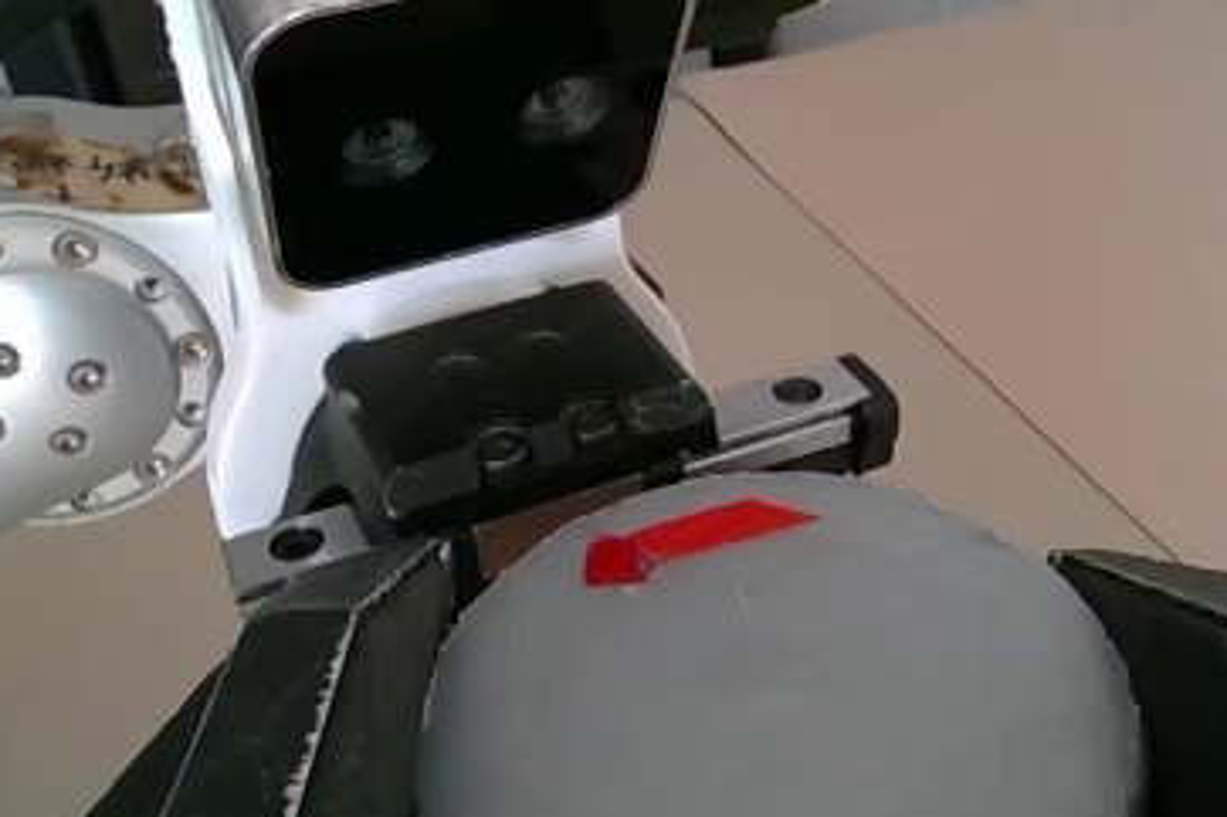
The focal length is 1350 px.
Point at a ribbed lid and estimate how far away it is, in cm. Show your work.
Position in the image: (777, 784)
Edges: (421, 798), (1137, 798)
Span in pixels = 1137 - 421 = 716 px
Real span ≈ 4.3 cm
Distance = focal length · real span / span in pixels = 1350 · 4.3 / 716 = 8.1 cm
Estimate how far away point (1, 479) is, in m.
0.214
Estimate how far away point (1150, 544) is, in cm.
39.8
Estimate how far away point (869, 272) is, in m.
0.536
